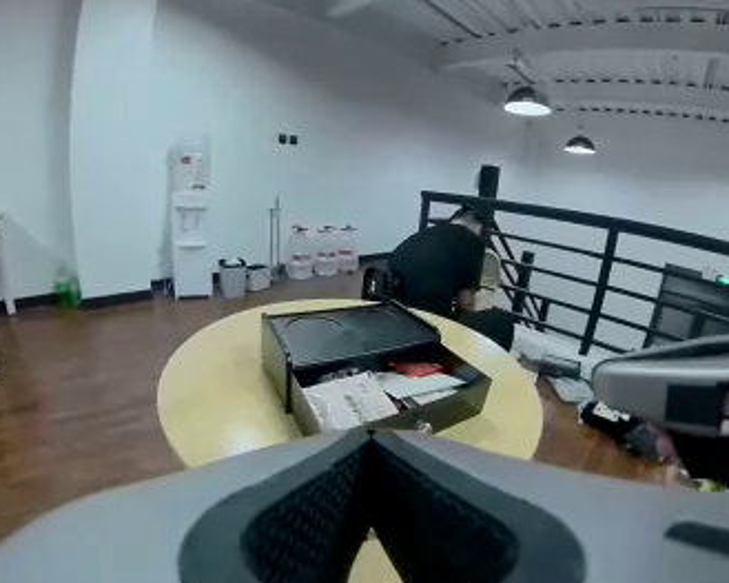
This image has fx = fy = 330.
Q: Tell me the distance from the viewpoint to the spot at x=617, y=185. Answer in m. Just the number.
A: 4.54
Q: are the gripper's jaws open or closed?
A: they look closed, or nearly so
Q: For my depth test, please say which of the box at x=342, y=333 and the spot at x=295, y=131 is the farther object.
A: spot at x=295, y=131
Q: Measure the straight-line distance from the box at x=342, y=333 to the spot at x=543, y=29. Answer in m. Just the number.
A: 4.08
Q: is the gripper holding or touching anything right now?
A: no, it doesn't look like the gripper is holding anything.
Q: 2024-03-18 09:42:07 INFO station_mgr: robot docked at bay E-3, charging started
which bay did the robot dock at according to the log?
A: the robot docked at bay E-3.
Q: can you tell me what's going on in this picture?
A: a gripper is facing a round yellowish table with a black box whose drawer is pulled out, in a white-walled room with a water dispenser and a person in black bending over by a railing.
